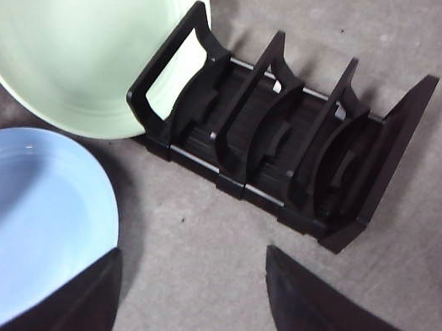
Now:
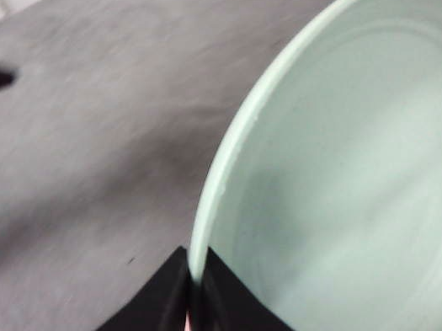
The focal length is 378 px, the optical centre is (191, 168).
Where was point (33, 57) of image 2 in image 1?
out of view
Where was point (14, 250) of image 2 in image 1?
out of view
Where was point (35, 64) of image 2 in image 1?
out of view
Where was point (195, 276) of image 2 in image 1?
moved
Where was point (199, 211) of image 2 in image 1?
moved
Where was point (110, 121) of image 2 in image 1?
out of view
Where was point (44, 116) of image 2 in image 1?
out of view
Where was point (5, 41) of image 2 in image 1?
out of view
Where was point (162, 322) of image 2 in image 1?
on the gripper
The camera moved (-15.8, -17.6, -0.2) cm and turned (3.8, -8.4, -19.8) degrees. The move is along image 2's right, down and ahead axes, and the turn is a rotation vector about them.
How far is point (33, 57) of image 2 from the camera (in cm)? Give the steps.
Match in image 1: out of view, so can't triangulate
Depth ≈ 58.7 cm
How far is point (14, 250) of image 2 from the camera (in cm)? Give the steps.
Match in image 1: out of view, so can't triangulate
Depth ≈ 43.5 cm
